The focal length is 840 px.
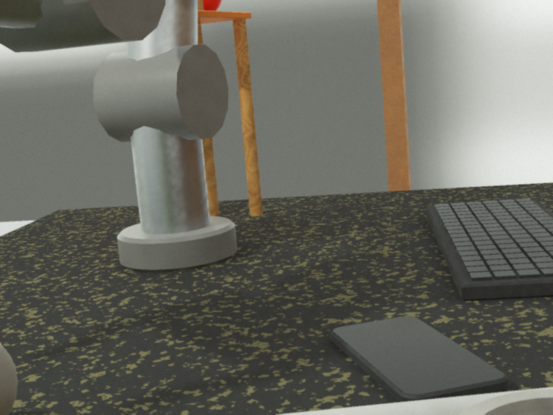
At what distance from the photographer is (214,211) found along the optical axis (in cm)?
101.9

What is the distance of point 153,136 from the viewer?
0.854 m

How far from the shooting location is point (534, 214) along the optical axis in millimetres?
898

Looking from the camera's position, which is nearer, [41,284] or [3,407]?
[3,407]

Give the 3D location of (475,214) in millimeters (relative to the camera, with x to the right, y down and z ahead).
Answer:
(222, 7, 931)

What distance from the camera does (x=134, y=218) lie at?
1.183 m

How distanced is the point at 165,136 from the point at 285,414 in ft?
1.571

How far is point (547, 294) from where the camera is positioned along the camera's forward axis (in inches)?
26.06

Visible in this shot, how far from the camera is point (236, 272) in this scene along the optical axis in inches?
32.64

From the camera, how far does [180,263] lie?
848 millimetres

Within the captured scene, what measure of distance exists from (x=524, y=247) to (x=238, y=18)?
0.500 metres

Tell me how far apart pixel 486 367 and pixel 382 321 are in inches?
4.53

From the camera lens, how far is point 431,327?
0.590 metres

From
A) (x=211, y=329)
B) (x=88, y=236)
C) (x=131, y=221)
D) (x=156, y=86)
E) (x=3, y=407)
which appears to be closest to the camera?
(x=3, y=407)

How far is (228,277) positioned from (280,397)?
1.008 feet

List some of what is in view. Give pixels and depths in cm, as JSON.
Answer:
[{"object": "keyboard", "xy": [496, 247], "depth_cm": 77.9}, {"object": "phone", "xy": [417, 360], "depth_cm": 52.9}]

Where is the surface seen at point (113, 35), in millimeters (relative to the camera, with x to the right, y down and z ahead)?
(-114, -119, 583)

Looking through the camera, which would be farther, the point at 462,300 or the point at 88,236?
the point at 88,236
